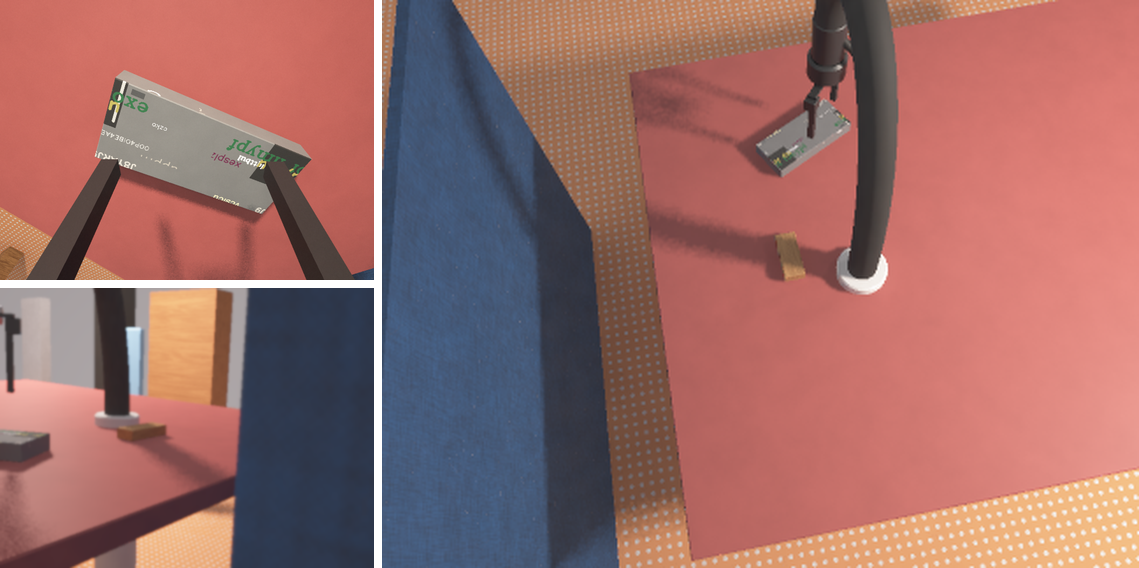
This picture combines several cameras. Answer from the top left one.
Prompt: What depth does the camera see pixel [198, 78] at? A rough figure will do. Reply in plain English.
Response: I'd say 183 millimetres.

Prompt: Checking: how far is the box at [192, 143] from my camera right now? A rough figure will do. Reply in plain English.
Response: 186 millimetres from the camera.

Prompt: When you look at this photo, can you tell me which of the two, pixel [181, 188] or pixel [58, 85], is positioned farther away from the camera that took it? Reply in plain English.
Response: Pixel [181, 188] is the farther one.

